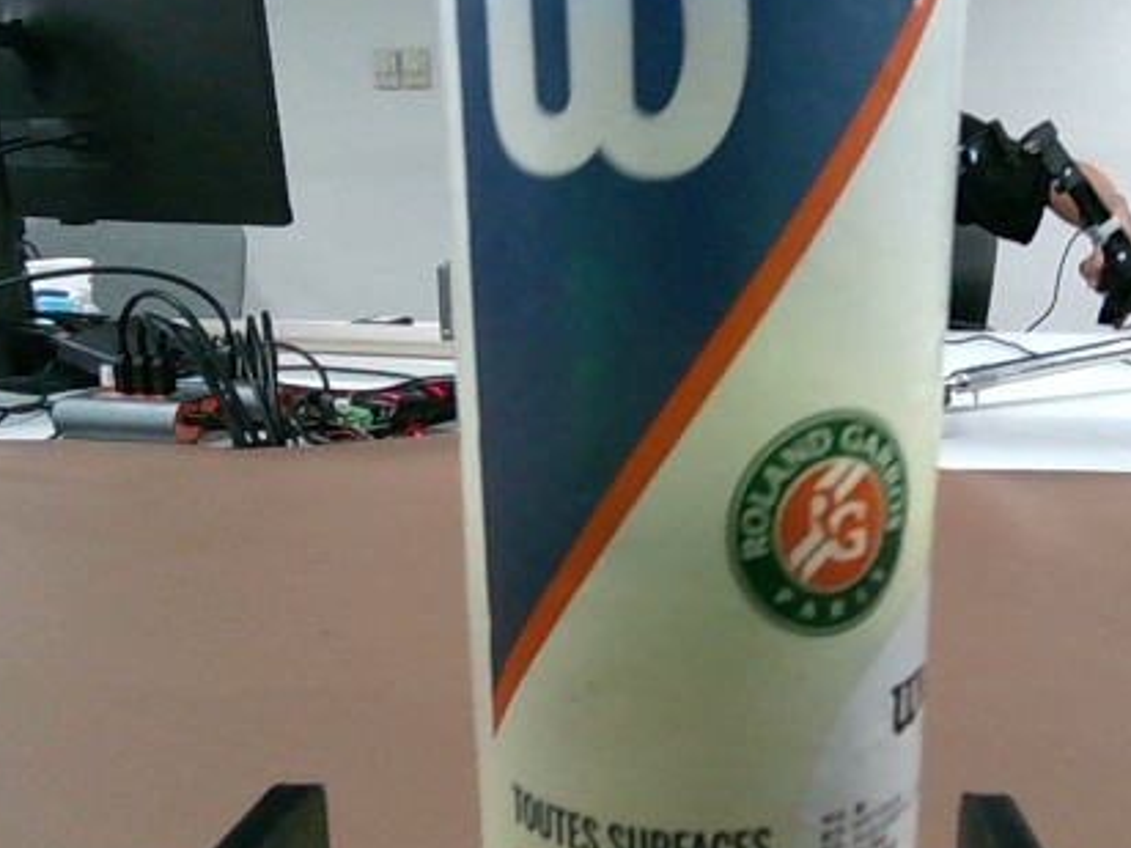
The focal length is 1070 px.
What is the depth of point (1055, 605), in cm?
41.6
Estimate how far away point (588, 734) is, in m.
0.142
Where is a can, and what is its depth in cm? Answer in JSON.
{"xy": [706, 470], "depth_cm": 13.1}
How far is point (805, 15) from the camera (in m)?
0.117
